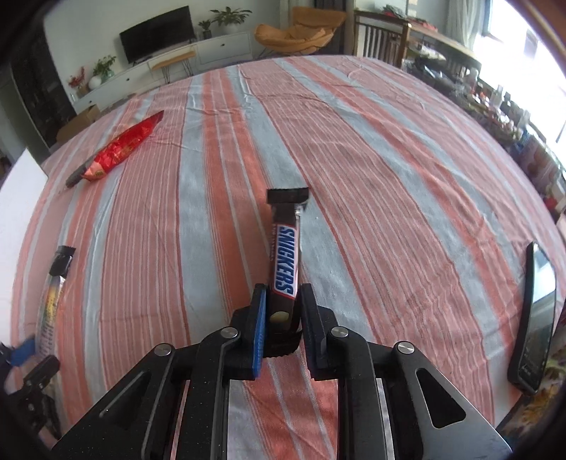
camera distance: the surface at (104, 260) less than the surface at (287, 386)?
[a] Yes
[b] No
b
Where along the depth axis is the surface at (217, 299), counting from the camera?
[a] 0.13 meters
[b] 0.08 meters
a
Estimate depth: the surface at (206, 285).
[a] 0.06 meters
[b] 0.29 meters
[c] 0.63 meters
[d] 0.13 meters
d
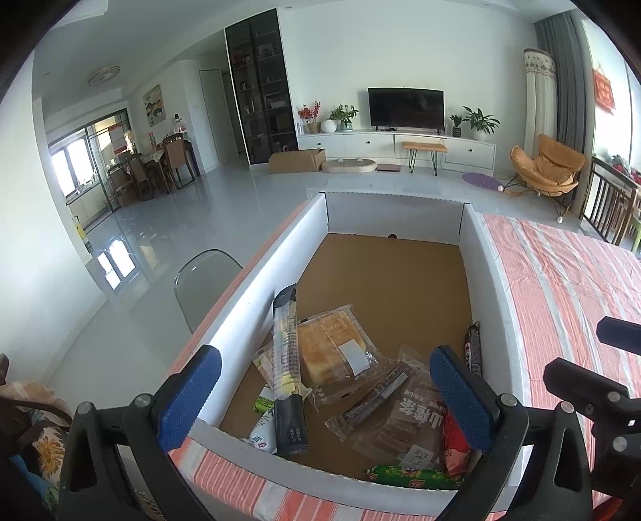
camera distance: the surface at (362, 246) less than the box at (257, 289)?
[a] No
[b] Yes
a
Where along the depth axis is the surface at (430, 168), counting from the camera?
[a] 2.42 meters
[b] 1.50 meters
a
Estimate depth: the surface at (409, 219).
[a] 0.22 meters
[b] 0.46 meters
[c] 0.10 meters
b
